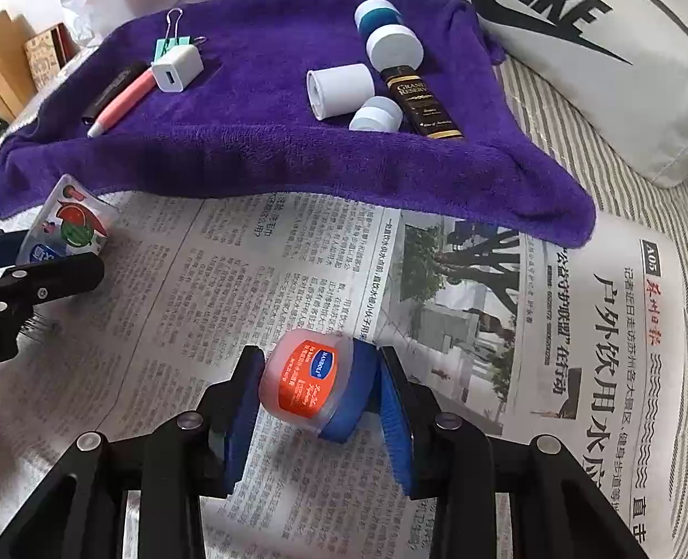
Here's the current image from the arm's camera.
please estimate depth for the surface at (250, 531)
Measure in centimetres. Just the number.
9.4
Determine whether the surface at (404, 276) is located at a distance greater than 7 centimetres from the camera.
yes
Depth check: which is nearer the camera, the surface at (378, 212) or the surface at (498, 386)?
surface at (498, 386)
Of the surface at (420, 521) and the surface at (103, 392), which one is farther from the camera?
surface at (103, 392)
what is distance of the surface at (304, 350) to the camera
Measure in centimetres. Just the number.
11.1
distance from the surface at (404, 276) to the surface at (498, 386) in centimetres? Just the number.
6.1
